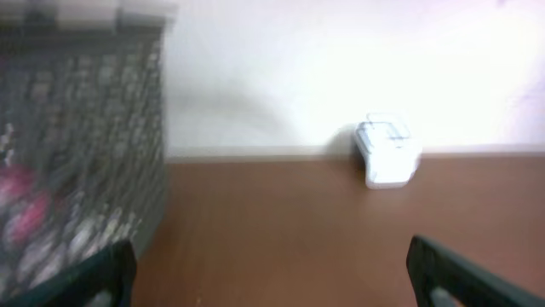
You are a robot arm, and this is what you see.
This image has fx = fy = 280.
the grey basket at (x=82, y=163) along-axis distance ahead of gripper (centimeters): 11
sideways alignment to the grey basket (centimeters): 15 to the left
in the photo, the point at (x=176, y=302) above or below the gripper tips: below
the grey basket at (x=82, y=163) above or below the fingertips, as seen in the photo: above
